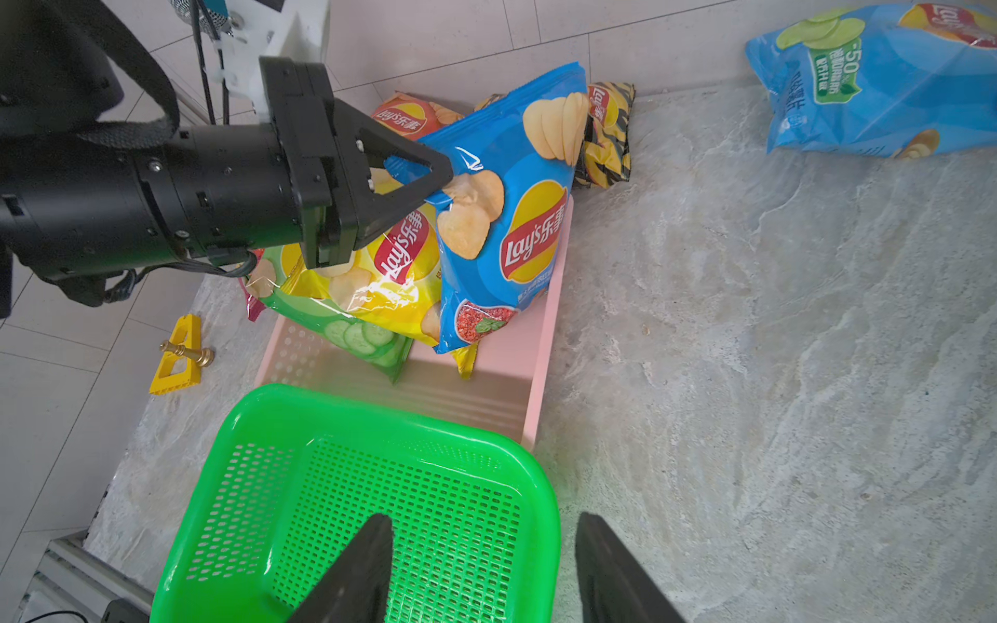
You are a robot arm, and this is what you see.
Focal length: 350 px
Query: Vertical direction only, in the image: which way is the blue bag at (519, 216) from the pink tray at (486, 394), up or down?
Result: up
Query: For the blue bag at (519, 216) to reach the cucumber-green bag at (356, 337), which depth direction relative to the camera is needed: farther or closer?
Result: farther
Query: Which way in the image, up or down, should the robot move the yellow bag at (378, 281) to put it at the pink tray at (486, 394)?
Result: down
Query: Would getting the pink tray at (486, 394) to the blue bag at (519, 216) involve moving it closer to the camera or farther from the camera?
Result: closer
